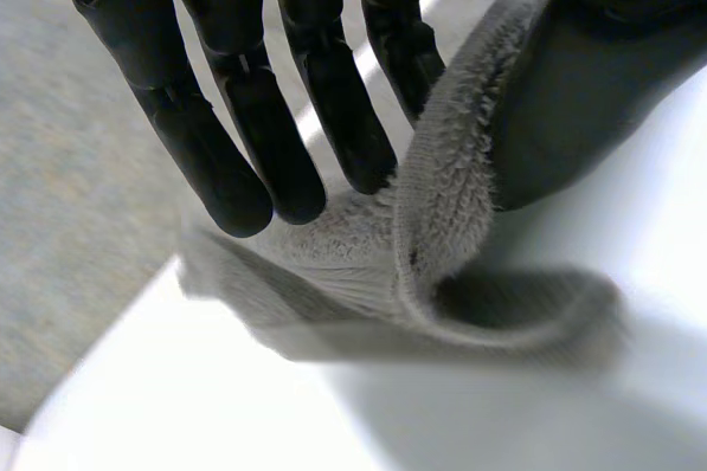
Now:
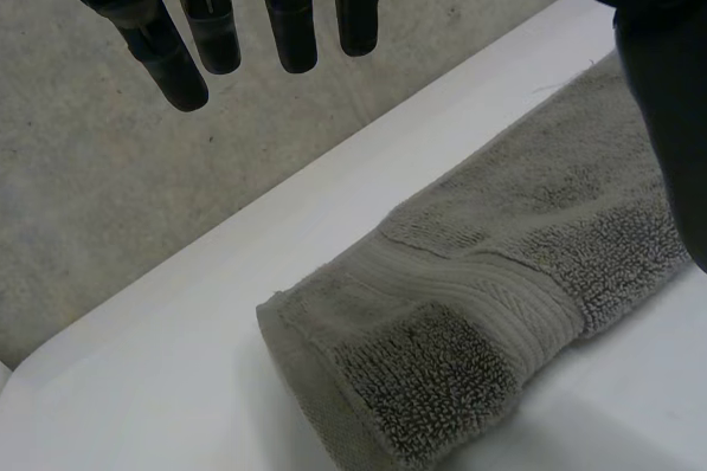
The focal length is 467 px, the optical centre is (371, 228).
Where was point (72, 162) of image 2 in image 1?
[21, 210]
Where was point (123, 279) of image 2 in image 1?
[110, 315]
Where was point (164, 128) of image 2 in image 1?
[106, 152]
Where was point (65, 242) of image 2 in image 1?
[38, 292]
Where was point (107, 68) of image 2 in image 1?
[27, 104]
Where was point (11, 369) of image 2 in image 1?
[20, 433]
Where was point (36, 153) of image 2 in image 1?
out of view
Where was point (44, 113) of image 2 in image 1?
out of view
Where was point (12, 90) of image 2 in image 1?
out of view
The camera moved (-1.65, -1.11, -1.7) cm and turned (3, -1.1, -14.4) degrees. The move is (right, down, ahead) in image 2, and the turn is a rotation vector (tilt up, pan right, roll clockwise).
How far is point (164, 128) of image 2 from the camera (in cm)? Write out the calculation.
In image 1: (106, 152)
Lens distortion: small
With the camera's turn undone = (106, 152) rotated by (-3, 1.1, 14.4) degrees = (144, 116)
Disparity in x = 144 - 164 = -20 px
Pixels from centre = 144 - 371 = -227 px
Depth = (focal length * move right - pixels from centre * move ahead) / disparity = (467 * (-1.65) - (-227) * (-1.7)) / (-20) = (-770.55 - 385.9) / (-20) = -1156.45 / (-20) = 57.8 cm
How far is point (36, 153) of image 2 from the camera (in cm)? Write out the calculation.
In image 1: out of view, so can't triangulate
Estimated depth ≈ 53.2 cm
